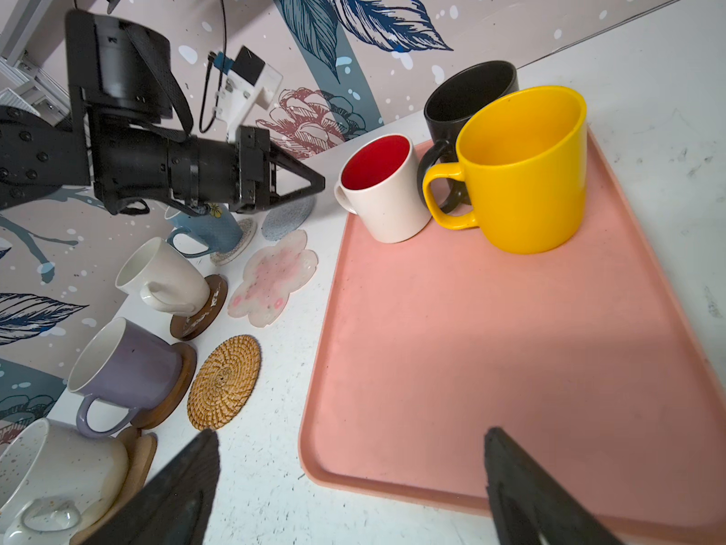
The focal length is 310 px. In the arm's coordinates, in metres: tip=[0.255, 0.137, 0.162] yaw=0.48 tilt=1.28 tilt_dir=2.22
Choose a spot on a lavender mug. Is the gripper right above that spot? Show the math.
Lavender mug: at (125, 364)
Going straight down, the gripper lands at: (465, 510)
Error right in the picture ~ -0.327 m
Error up in the picture ~ 0.142 m
Picture right, in the arm's axes = (cos(yaw), sin(yaw)) = (cos(0.48), sin(0.48)) = (0.887, 0.462)
Picture up, in the arm's axes = (-sin(yaw), cos(yaw)) = (-0.462, 0.887)
Move = error right * picture right + error up * picture up = -0.327 * (0.887, 0.462) + 0.142 * (-0.462, 0.887) = (-0.356, -0.025) m
Target = tip + move = (0.255, 0.137) + (-0.356, -0.025) = (-0.101, 0.112) m
Length of the move = sqrt((-0.356)**2 + (-0.025)**2) = 0.357 m
Lined up (within 0.02 m)? 0.357 >= 0.02, so no
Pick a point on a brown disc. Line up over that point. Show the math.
Brown disc: at (211, 306)
Going straight down, the gripper lands at: (465, 510)
Error right in the picture ~ -0.311 m
Error up in the picture ~ 0.256 m
Picture right, in the arm's axes = (cos(yaw), sin(yaw)) = (cos(0.48), sin(0.48)) = (0.887, 0.462)
Picture up, in the arm's axes = (-sin(yaw), cos(yaw)) = (-0.462, 0.887)
Move = error right * picture right + error up * picture up = -0.311 * (0.887, 0.462) + 0.256 * (-0.462, 0.887) = (-0.394, 0.083) m
Target = tip + move = (0.255, 0.137) + (-0.394, 0.083) = (-0.139, 0.220) m
Length of the move = sqrt((-0.394)**2 + 0.083**2) = 0.403 m
Already lined up (within 0.02 m)? 0.403 >= 0.02, so no
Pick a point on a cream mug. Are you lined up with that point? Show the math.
Cream mug: at (163, 278)
Going straight down, the gripper lands at: (465, 510)
Error right in the picture ~ -0.314 m
Error up in the picture ~ 0.249 m
Picture right, in the arm's axes = (cos(yaw), sin(yaw)) = (cos(0.48), sin(0.48)) = (0.887, 0.462)
Picture up, in the arm's axes = (-sin(yaw), cos(yaw)) = (-0.462, 0.887)
Move = error right * picture right + error up * picture up = -0.314 * (0.887, 0.462) + 0.249 * (-0.462, 0.887) = (-0.394, 0.076) m
Target = tip + move = (0.255, 0.137) + (-0.394, 0.076) = (-0.139, 0.213) m
Length of the move = sqrt((-0.394)**2 + 0.076**2) = 0.401 m
Lined up (within 0.02 m)? 0.401 >= 0.02, so no
